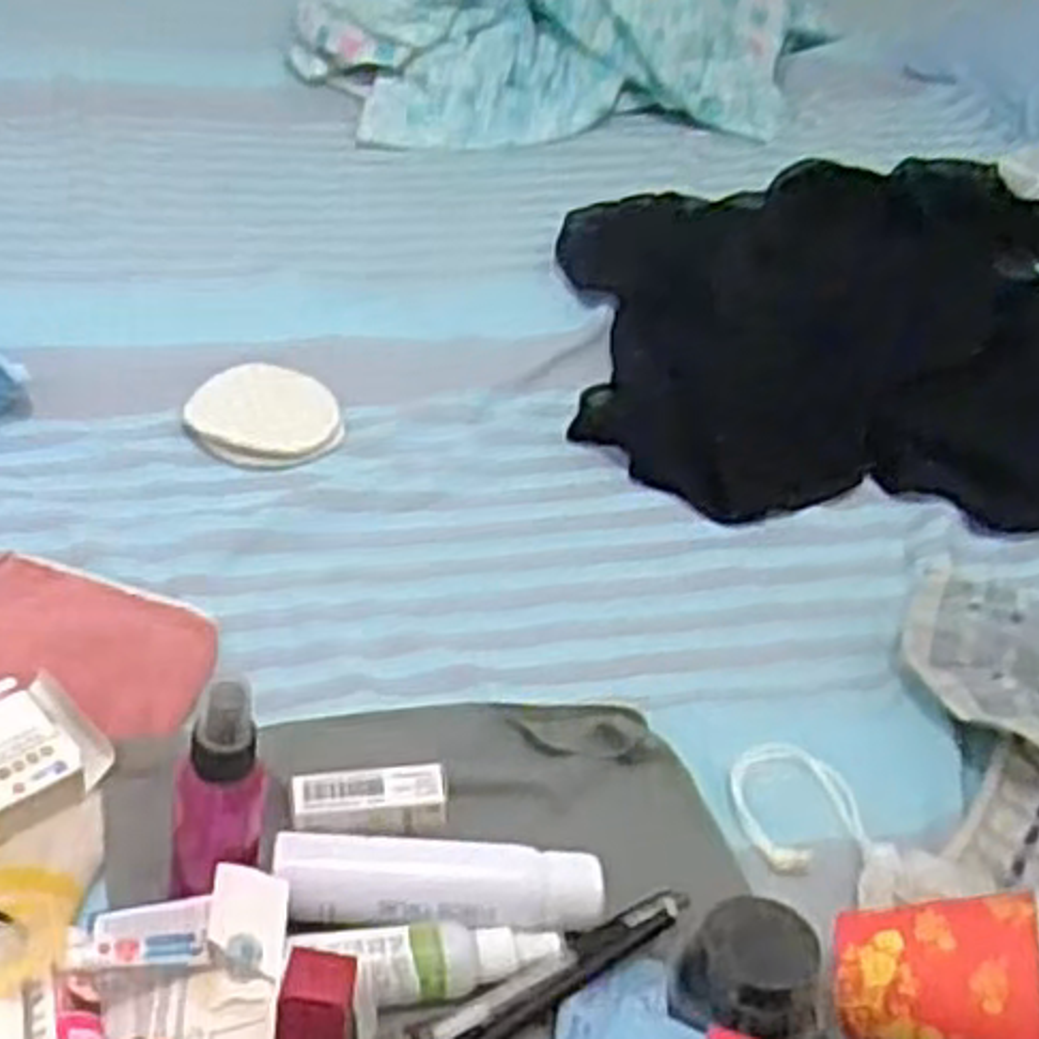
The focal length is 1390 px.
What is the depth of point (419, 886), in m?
0.61
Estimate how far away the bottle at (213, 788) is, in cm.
59.5
